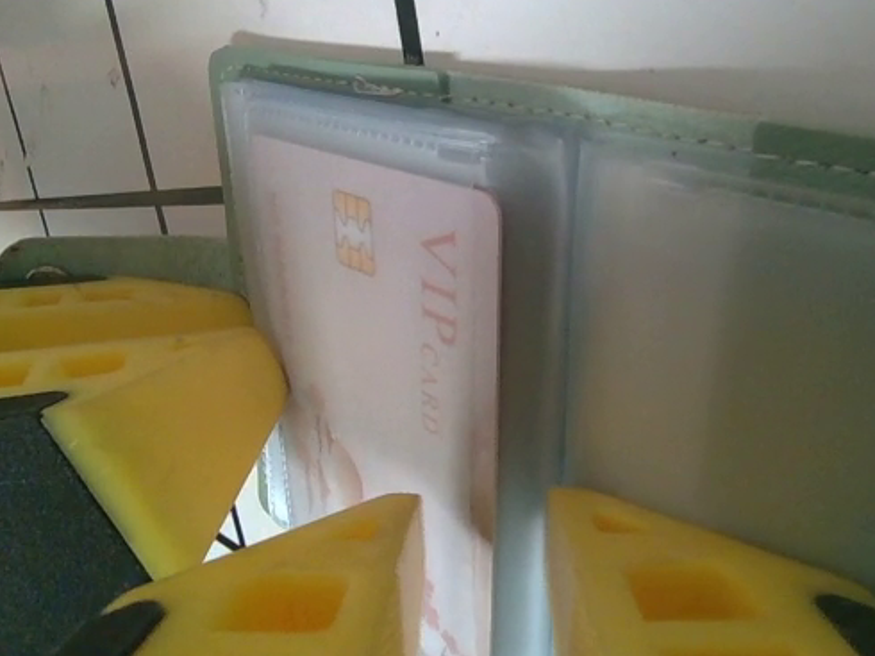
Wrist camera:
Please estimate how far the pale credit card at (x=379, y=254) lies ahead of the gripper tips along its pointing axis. ~25 millimeters
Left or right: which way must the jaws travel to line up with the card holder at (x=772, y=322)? Right
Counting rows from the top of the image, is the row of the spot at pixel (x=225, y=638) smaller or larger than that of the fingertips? Larger
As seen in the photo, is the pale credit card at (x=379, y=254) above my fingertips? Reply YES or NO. YES
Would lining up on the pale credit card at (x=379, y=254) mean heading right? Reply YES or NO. NO
